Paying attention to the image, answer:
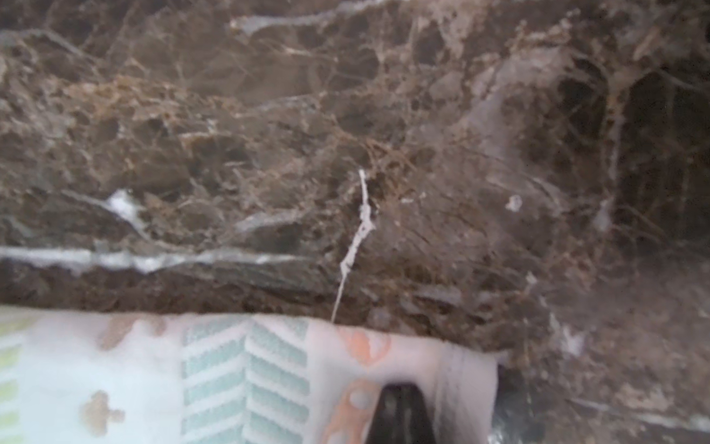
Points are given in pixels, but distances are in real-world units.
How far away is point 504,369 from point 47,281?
0.415ft

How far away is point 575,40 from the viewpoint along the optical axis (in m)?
0.084

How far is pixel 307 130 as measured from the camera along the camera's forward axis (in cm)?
9.6

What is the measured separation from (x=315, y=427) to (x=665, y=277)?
101 mm

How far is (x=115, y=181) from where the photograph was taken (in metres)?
0.105

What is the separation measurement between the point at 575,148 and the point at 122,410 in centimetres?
13.7

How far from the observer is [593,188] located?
0.088m

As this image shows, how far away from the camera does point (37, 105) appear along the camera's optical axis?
105 millimetres

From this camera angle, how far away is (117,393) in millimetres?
108

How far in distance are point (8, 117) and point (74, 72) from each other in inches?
0.83

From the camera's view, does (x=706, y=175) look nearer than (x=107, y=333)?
Yes

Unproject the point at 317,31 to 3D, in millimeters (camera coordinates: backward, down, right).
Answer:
(-93, -46, -9)

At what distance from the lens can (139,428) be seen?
109mm

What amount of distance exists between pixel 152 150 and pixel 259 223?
0.109 feet

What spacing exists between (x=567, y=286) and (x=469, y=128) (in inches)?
1.88

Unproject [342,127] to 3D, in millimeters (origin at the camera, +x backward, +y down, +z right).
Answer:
(-95, -23, -3)

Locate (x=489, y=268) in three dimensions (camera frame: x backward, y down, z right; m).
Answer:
(-0.095, 0.012, 0.037)

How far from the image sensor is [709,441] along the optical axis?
0.305 feet

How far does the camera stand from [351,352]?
9.9 centimetres
